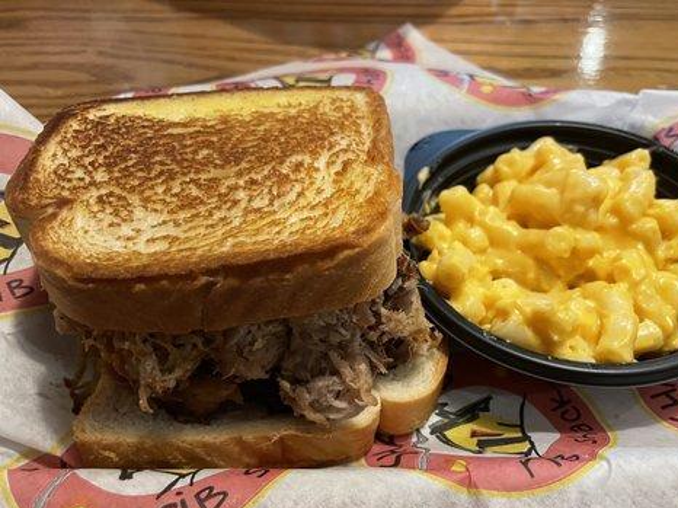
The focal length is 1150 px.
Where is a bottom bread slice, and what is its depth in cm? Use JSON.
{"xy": [250, 430], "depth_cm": 35.4}
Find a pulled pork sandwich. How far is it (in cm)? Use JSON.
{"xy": [230, 277], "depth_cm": 33.0}
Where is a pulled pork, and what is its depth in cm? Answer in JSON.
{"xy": [274, 351], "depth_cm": 34.6}
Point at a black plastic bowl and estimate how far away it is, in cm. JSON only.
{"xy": [671, 182], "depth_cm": 42.9}
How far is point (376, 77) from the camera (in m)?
0.487
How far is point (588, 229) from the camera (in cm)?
39.1
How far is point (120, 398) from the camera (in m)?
0.364
